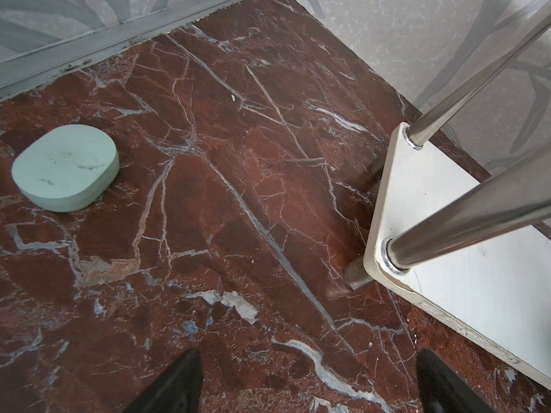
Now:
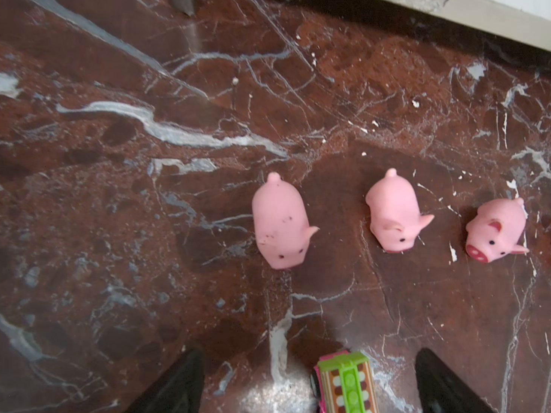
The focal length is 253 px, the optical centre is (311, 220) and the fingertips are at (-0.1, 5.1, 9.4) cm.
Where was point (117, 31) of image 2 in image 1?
[314, 291]
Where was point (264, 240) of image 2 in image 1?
out of view
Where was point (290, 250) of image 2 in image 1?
out of view
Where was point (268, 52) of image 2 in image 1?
[390, 327]
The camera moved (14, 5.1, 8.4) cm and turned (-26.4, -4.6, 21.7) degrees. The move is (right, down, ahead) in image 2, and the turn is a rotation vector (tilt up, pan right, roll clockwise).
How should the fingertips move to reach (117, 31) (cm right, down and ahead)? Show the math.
Same point in image 1: (314, 291)
Lens distortion: small
With the camera's turn undone = (314, 291) rotated by (26.4, 4.6, -21.7) degrees = (338, 165)
Shift in x = 338 - 117 = 221 px
Pixels from centre = 338 - 311 = 27 px
Depth = (focal length * move right - pixels from centre * move ahead) / shift = (253 * 14 - 27 * 8.4) / 221 = (3542 - 226.8) / 221 = 3315.2 / 221 = 15.0 cm
Right of the camera: about -11.6 cm
Down from the camera: about -10.5 cm
From the fingertips = (right, down, depth) - fingertips = (-11.6, -10.5, 15.0) - (-0.1, 5.1, 9.4) = (-11.5, -15.6, 5.6) cm
Would the fingertips close on that exact spot? no
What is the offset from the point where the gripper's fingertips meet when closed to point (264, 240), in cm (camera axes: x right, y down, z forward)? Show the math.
Same point in image 1: out of view, so can't triangulate
Depth: about 12.6 cm
Right of the camera = (x - centre x) * depth / focal length = (264 - 311) * 12.6 / 253 = -2.3 cm
Down from the camera = (y - centre y) * depth / focal length = (240 - 220) * 12.6 / 253 = 1.0 cm
From the fingertips = (right, down, depth) - fingertips = (-2.3, 1.0, 12.6) - (-0.1, 5.1, 9.4) = (-2.2, -4.1, 3.2) cm
Would the fingertips close on that exact spot? no
